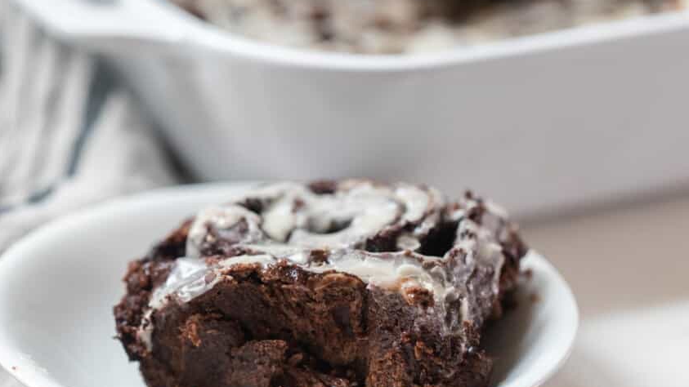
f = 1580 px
greater camera distance (the chocolate sourdough roll at (321, 304), pixel (583, 100)): Pixel (583, 100)
greater camera distance (pixel (337, 253), pixel (623, 309)): Pixel (623, 309)
direct distance the chocolate sourdough roll at (321, 304)–pixel (583, 100): 12.9cm
pixel (346, 198) observed depth: 39.4cm
